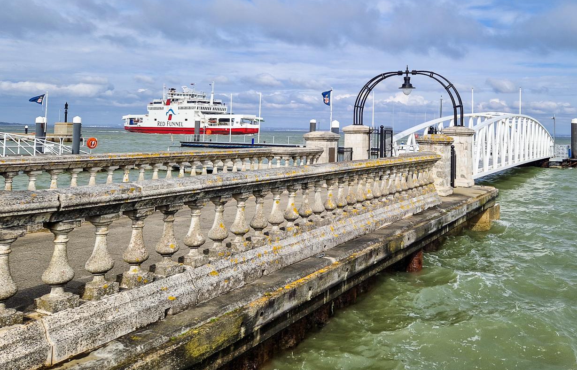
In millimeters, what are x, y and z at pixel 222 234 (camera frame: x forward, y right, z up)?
(4702, -627, -465)

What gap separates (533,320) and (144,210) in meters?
5.69

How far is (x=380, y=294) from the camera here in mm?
7508

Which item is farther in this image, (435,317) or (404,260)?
(404,260)

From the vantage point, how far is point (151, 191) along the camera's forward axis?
12.7ft

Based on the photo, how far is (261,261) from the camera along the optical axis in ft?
16.9

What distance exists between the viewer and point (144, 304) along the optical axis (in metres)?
3.78

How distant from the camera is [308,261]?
580 cm

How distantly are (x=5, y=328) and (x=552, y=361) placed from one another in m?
5.65

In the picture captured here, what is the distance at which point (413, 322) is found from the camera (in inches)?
259

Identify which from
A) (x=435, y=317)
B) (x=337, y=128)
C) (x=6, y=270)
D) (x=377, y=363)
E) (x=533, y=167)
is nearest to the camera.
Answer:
(x=6, y=270)

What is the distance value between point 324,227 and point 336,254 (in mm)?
428

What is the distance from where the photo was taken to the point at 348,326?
6.30 meters

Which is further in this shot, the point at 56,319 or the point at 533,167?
the point at 533,167

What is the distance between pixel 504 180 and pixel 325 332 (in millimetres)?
29825

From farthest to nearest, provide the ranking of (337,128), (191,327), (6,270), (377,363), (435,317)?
(337,128) > (435,317) > (377,363) > (191,327) > (6,270)

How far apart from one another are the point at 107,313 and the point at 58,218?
76cm

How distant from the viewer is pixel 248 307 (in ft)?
14.4

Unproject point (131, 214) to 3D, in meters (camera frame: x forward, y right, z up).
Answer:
(3.84, -1.21, -0.23)

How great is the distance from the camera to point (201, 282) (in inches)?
171

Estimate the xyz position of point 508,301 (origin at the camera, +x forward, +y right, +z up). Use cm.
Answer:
(765, 347, -184)

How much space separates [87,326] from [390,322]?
428 centimetres

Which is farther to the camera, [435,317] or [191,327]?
[435,317]
